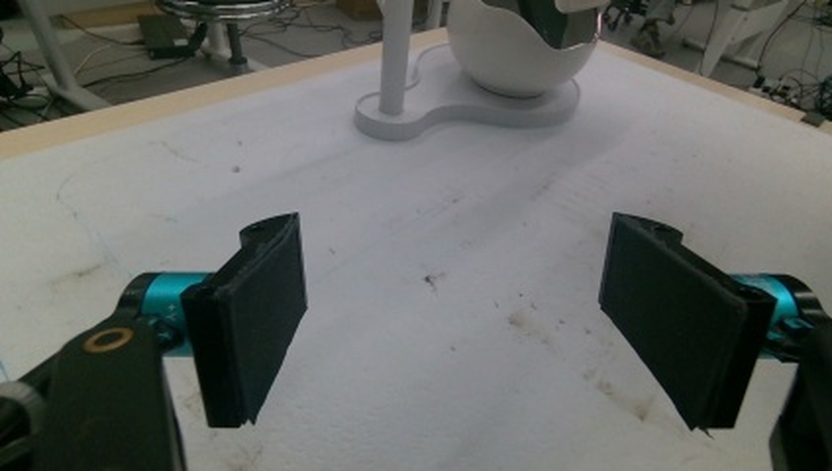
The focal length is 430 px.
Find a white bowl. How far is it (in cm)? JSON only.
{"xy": [503, 53], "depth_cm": 34.9}
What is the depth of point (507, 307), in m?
0.228
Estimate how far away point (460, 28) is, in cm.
36.1
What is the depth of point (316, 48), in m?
1.968
